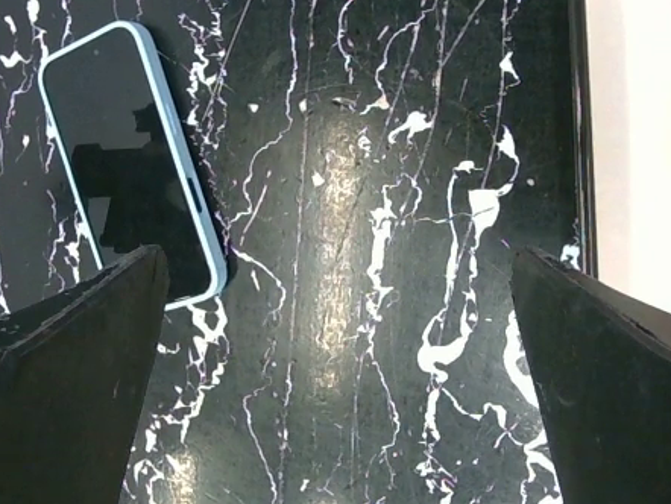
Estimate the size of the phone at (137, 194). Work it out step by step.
Real span ≈ 15.0 cm
Edge pixels: (86, 37), (174, 307)
Apparent span = √((174 - 86)² + (307 - 37)²) = 284 px
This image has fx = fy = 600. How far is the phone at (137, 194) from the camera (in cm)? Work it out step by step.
Distance = focal length · real span / apparent span = 600 · 15.0 / 284 = 31.7 cm
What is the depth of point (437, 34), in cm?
26.1
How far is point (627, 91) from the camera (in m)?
0.229
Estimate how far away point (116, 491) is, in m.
0.117
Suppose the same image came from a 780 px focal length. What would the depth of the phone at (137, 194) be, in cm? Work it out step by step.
Distance = focal length · real span / apparent span = 780 · 15.0 / 284 = 41.2 cm
